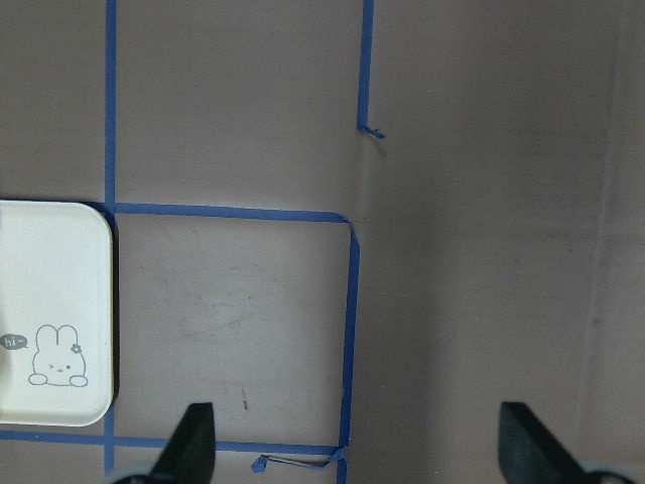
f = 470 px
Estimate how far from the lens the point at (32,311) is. That's 46.3cm.
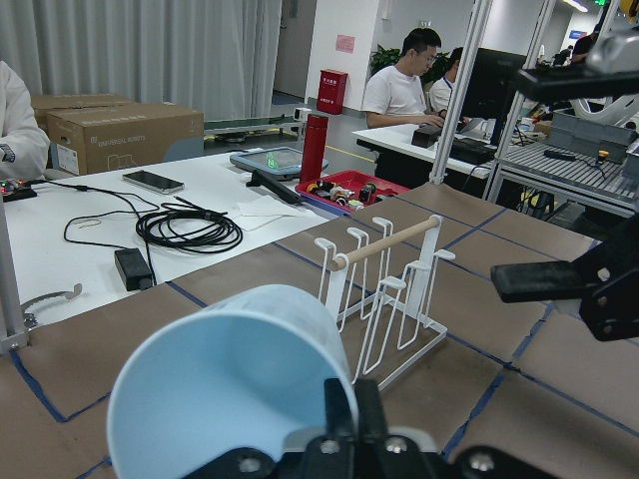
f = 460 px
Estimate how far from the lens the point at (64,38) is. That's 313.5cm.
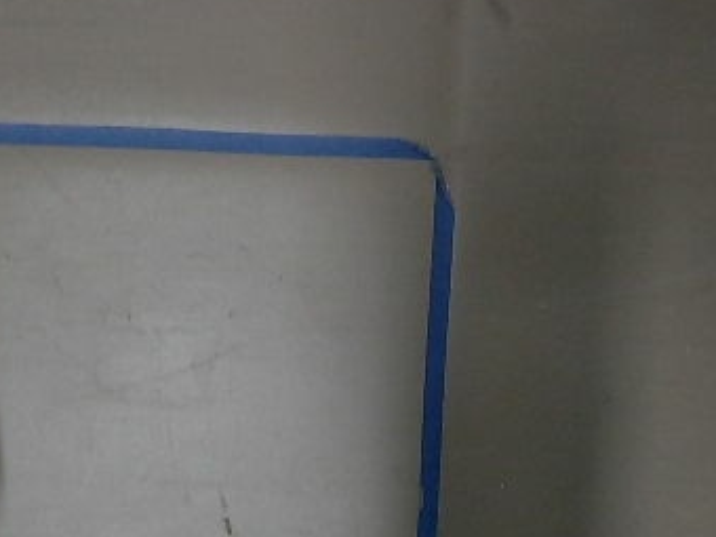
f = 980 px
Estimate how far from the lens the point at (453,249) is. That's 47.3cm.
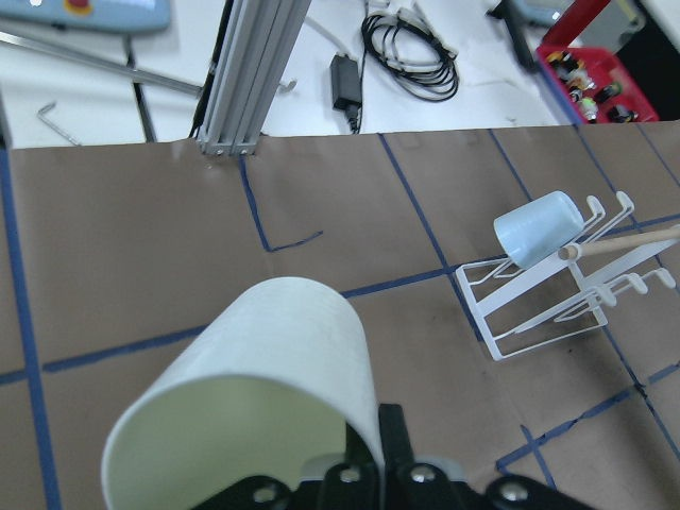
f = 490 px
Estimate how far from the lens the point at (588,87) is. That's 118.2cm.
